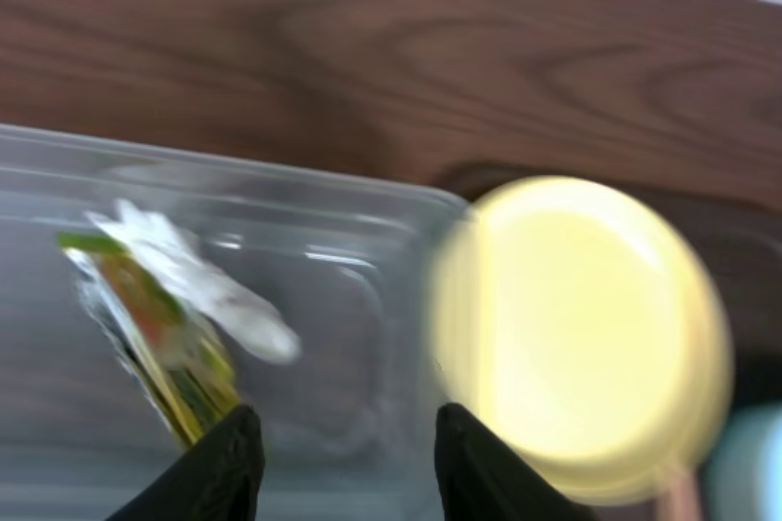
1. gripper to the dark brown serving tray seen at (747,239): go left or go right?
I'm going with right.
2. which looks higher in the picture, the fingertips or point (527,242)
In the picture, point (527,242) appears higher than the fingertips.
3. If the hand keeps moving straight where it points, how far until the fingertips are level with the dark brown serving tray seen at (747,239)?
223 mm from the fingertips.
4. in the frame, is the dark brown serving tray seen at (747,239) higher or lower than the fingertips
The dark brown serving tray seen at (747,239) is higher in the frame.
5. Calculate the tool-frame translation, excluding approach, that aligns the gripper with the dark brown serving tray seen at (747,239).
Shift 277 mm right and 55 mm down.
